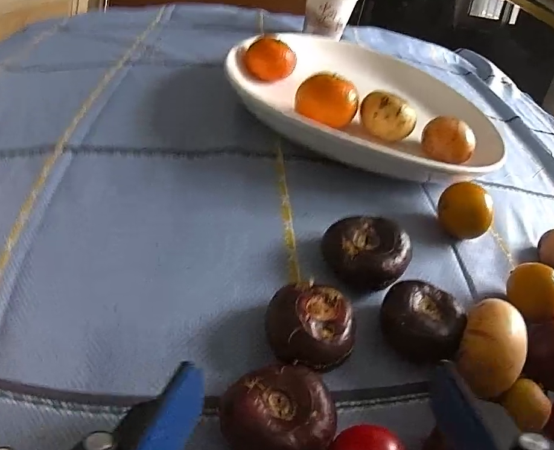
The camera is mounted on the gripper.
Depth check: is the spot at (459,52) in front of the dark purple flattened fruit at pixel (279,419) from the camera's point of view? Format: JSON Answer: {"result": false}
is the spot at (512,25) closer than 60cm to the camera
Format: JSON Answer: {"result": false}
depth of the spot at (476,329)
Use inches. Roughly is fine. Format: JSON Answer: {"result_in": 5}
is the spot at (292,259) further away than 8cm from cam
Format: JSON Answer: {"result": true}
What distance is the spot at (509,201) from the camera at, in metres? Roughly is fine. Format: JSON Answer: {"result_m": 0.28}
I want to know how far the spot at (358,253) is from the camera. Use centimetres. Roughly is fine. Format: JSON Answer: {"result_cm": 18}
